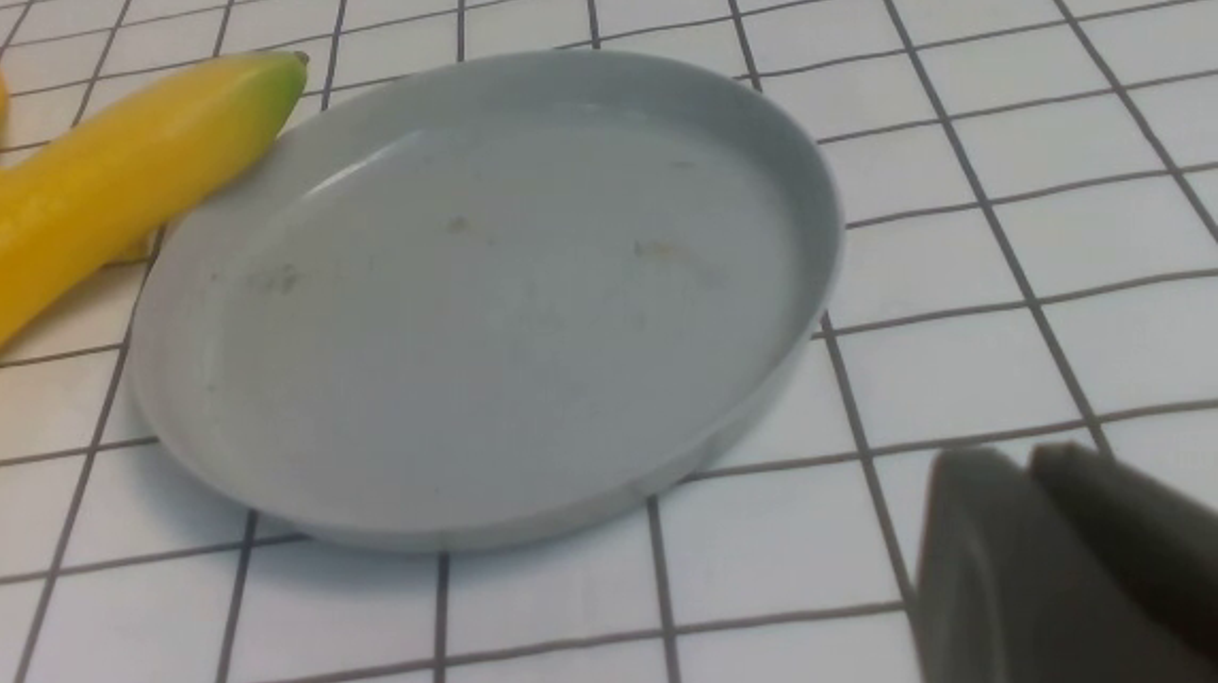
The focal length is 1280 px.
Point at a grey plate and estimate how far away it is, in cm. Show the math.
Pixel: (497, 305)
Edge pixels: (130, 383), (843, 225)
Size in pixels = sqrt((843 - 130)^2 + (383 - 225)^2) = 730 px
Physical size: about 17.9 cm
Distance = focal length * physical size / size in pixels = 1280 * 17.9 / 730 = 31.4 cm
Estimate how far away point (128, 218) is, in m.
0.365
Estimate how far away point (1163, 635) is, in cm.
8.6
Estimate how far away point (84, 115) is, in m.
0.461
